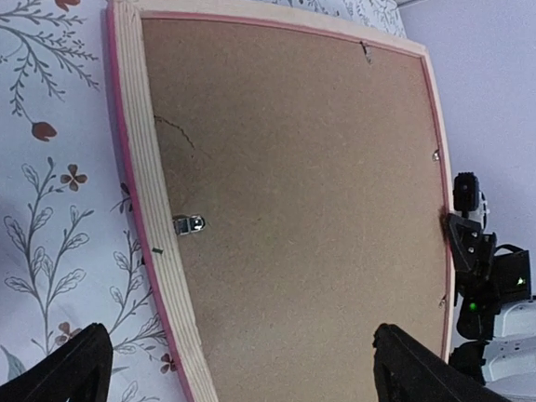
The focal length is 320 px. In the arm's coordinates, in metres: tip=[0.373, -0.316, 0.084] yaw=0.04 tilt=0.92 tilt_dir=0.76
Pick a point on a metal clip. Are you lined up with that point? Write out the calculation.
Metal clip: pixel (184, 223)
Where the gripper would land, going straight down: (134, 299)
Error right in the picture ≈ 0.024 m
Error up in the picture ≈ 0.040 m
Picture right, in the arm's axes = (cos(yaw), sin(yaw)) = (cos(0.04), sin(0.04)) = (0.999, 0.040)
Picture up, in the arm's axes = (-sin(yaw), cos(yaw)) = (-0.040, 0.999)
Move = error right × picture right + error up × picture up = 0.024 × (0.999, 0.040) + 0.040 × (-0.040, 0.999) = (0.022, 0.041) m
Goal = tip + move = (0.373, -0.316) + (0.022, 0.041) = (0.395, -0.275) m
Length of the move = √(0.022² + 0.041²) = 0.047 m
Lined up (within 0.02 m)? 0.047 ≥ 0.02, so no
